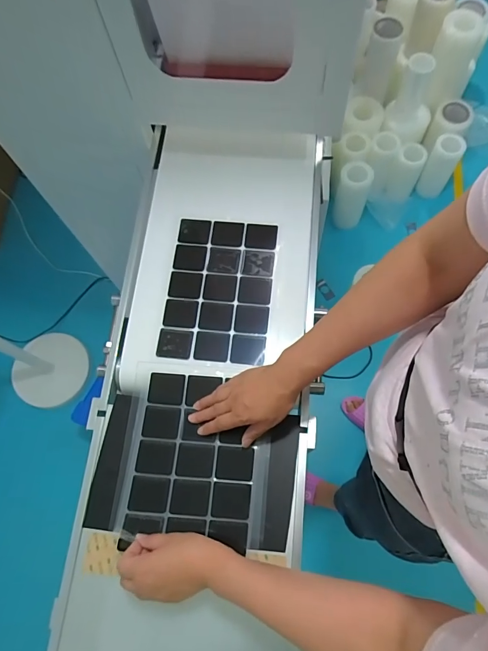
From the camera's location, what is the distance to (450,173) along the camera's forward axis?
60.10 inches

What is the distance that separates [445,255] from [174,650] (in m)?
0.579

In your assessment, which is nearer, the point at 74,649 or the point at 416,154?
the point at 74,649

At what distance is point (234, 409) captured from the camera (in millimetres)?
494

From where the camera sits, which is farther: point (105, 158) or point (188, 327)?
point (105, 158)

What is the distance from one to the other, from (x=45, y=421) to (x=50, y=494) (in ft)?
1.161

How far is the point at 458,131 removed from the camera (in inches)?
55.30

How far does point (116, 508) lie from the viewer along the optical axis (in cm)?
49.6

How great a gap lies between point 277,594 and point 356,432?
990mm

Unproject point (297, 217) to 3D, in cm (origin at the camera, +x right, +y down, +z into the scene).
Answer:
(11.6, -20.8, 80.7)

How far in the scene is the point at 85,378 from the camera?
1.460 metres

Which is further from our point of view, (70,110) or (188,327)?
(70,110)

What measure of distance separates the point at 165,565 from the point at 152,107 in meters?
0.700

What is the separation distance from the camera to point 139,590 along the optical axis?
1.288 feet

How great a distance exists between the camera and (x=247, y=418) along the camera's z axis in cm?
47.8

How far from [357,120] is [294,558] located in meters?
1.470

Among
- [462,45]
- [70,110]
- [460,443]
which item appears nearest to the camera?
[460,443]

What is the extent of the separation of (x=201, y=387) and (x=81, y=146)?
53.5 cm

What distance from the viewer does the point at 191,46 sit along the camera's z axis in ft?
3.585

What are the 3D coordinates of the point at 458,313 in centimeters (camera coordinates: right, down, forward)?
(15.8, -0.5, 26.4)

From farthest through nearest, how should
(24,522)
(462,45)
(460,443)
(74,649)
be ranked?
(24,522) → (462,45) → (74,649) → (460,443)

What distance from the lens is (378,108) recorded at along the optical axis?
4.809 ft

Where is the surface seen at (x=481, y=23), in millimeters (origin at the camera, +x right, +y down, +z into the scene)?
(788, -962, 1334)
